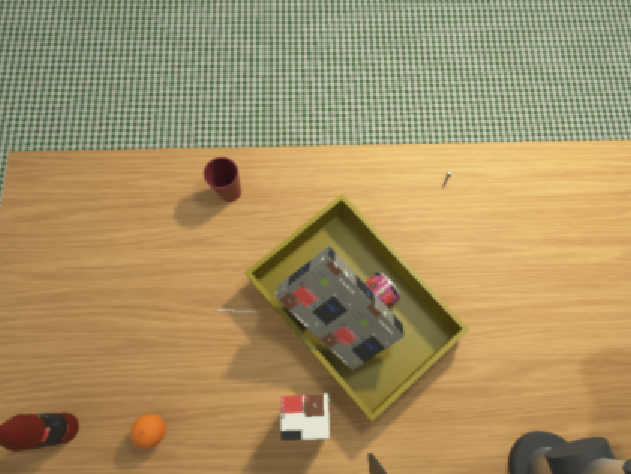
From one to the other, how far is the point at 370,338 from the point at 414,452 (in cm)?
25.3

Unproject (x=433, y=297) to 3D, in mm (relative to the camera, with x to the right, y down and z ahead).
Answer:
(237, 121, 950)

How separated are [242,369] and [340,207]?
398 millimetres

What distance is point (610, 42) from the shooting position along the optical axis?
2079 mm

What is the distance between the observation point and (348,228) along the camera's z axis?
1080 millimetres

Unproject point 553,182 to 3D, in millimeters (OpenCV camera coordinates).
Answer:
(555, -128, 1102)

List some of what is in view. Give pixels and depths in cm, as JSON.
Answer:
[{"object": "cup", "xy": [222, 177], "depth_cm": 110.2}, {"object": "box", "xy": [339, 309], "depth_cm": 88.2}, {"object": "bottle", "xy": [29, 431], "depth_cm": 82.8}]

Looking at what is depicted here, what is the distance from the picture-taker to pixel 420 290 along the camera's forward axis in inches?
39.00

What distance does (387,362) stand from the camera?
983mm

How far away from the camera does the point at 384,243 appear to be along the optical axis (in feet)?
3.249

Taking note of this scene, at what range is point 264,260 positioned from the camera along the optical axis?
3.244 feet

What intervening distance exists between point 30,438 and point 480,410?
81.3 centimetres

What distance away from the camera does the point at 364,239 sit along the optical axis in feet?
3.513

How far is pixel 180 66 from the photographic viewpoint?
2.099 m
